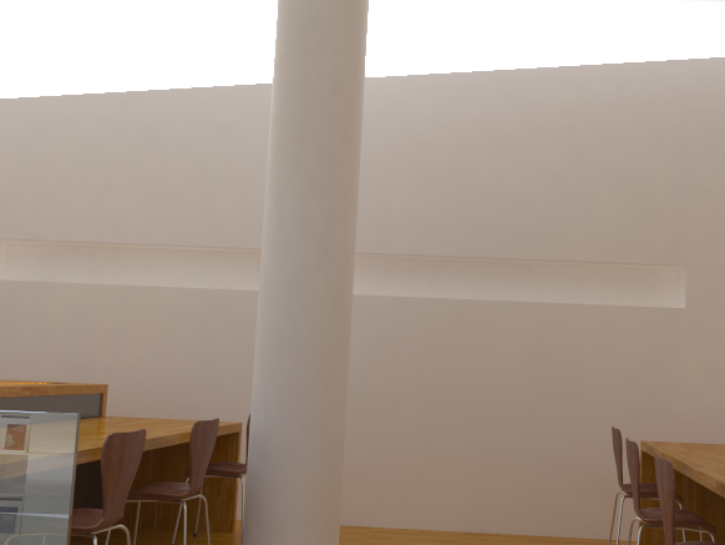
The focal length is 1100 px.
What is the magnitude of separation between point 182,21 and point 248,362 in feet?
7.40

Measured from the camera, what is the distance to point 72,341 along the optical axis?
7012 mm

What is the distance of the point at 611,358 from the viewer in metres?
6.55

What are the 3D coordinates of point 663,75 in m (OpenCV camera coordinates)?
(1.85, -1.21, 6.66)

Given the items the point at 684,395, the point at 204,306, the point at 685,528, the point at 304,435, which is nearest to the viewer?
the point at 685,528

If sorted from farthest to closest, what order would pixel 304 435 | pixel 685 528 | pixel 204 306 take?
pixel 204 306 → pixel 304 435 → pixel 685 528

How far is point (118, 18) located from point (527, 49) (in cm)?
266

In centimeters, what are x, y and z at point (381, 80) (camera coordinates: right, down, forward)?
(12, -120, 690)

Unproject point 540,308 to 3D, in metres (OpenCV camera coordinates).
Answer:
(1.08, 0.22, 6.64)

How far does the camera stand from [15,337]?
7.06m

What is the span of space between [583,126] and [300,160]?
2.42m

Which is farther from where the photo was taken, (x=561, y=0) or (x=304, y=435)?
(x=561, y=0)

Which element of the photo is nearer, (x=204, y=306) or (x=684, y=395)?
(x=684, y=395)

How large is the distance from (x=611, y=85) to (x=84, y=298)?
352 cm

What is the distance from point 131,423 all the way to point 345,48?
7.35ft

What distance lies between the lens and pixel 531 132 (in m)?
6.74

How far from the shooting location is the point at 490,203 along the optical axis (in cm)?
674

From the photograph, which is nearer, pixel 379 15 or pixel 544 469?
pixel 544 469

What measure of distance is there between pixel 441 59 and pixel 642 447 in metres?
2.73

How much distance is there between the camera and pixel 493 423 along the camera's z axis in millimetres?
6611

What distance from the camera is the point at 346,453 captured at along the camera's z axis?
6.72 metres

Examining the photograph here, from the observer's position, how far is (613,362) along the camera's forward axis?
655 cm

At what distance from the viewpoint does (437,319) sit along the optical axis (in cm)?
672
